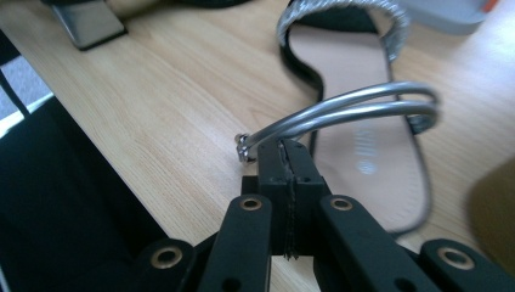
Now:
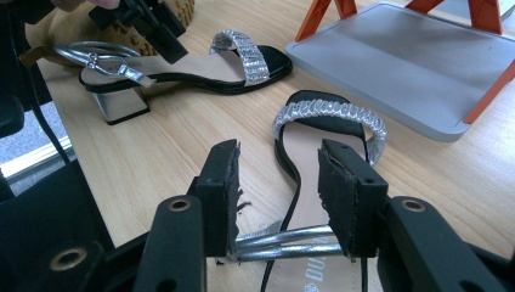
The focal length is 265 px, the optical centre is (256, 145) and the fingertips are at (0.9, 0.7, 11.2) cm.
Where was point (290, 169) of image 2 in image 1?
[308, 75]
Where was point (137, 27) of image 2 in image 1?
out of view
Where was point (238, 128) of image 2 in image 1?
[236, 41]
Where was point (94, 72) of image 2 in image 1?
out of view
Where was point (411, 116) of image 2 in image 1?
[425, 10]
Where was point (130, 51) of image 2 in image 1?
out of view
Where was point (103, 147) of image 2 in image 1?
[80, 75]
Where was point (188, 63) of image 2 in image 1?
out of view
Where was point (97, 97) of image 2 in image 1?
[60, 13]
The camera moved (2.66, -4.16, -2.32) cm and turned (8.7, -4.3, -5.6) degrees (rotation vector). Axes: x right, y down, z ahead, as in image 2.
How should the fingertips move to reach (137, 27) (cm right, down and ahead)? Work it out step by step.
In image 1: out of view, so can't triangulate
Depth by eye ≈ 23.7 cm
Right of the camera ≈ -10.7 cm
Down from the camera ≈ -10.7 cm
Offset = (right, down, depth) − fingertips = (-10.7, -10.7, 23.7) − (0.9, 0.7, 11.2) = (-11.6, -11.4, 12.5) cm
Would the fingertips close on that exact spot? no
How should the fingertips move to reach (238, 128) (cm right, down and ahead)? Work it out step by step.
In image 1: (236, 41)
Lens distortion: small
Without the rotation = (236, 41) rotated by (-8.7, 4.3, 5.6) degrees = (264, 85)
Shift in y = 85 − 128 = -43 px
Pixels from centre = 85 − 145 = -60 px
Depth = (focal length × move down − pixels from centre × move ahead) ÷ shift = (265 × (-4.16) − (-60) × (-2.32)) ÷ (-43) = (-1102.4 − 139.2) ÷ (-43) = -1241.6 ÷ (-43) = 28.9 cm
Right of the camera = (x − centre x) × depth ÷ focal length = (238 − 256) × 28.9 ÷ 265 = -2.0 cm
Down from the camera = (y − centre y) × depth ÷ focal length = (128 − 145) × 28.9 ÷ 265 = -1.9 cm
Offset = (right, down, depth) − fingertips = (-2.0, -1.9, 28.9) − (0.9, 0.7, 11.2) = (-2.9, -2.6, 17.7) cm
Would the fingertips close on that exact spot? no
